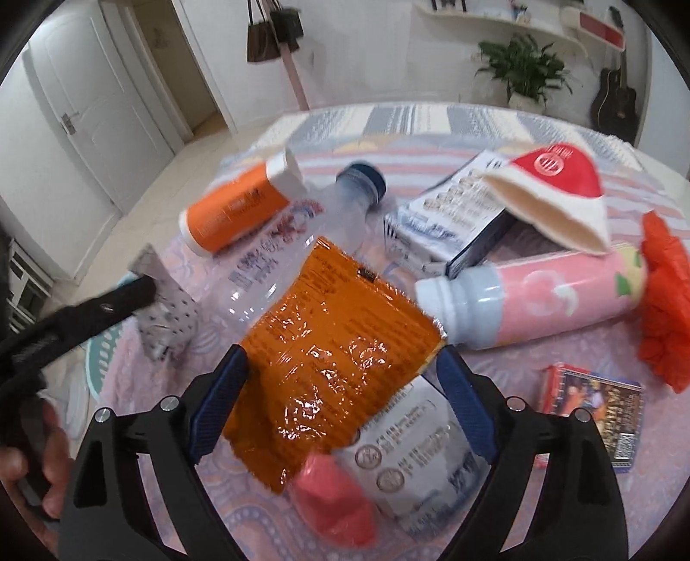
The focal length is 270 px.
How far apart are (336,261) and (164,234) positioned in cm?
129.6

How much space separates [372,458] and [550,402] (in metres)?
0.097

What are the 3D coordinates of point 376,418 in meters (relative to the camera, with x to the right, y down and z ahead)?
(0.013, 0.059, 0.102)

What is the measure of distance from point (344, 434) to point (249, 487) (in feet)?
0.286

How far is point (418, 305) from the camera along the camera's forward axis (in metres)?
0.127

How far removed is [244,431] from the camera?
100 mm

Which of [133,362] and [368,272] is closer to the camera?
[368,272]

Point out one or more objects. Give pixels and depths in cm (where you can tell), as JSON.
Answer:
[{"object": "orange foil snack bag", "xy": [333, 340], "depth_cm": 11.4}, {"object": "small card box", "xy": [611, 411]}, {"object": "pink bottle", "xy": [547, 297], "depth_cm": 10.5}, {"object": "red bag", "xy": [665, 301]}, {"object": "red-and-white paper cup", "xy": [556, 190], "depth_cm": 11.7}, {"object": "white packet", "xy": [414, 452], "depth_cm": 8.9}]

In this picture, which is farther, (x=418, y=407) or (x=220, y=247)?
(x=220, y=247)

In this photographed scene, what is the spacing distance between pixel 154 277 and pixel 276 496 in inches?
6.21

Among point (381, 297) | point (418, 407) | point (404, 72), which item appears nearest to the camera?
point (418, 407)

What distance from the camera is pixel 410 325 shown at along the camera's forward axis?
4.48 inches

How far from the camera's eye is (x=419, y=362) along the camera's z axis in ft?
0.352

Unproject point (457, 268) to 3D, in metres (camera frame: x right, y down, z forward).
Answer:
(0.064, -0.006, 0.141)

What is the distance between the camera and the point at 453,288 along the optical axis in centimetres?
12.5

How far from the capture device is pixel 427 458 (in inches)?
3.40

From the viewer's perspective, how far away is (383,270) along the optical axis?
18.9 centimetres

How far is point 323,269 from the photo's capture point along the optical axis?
5.36 inches
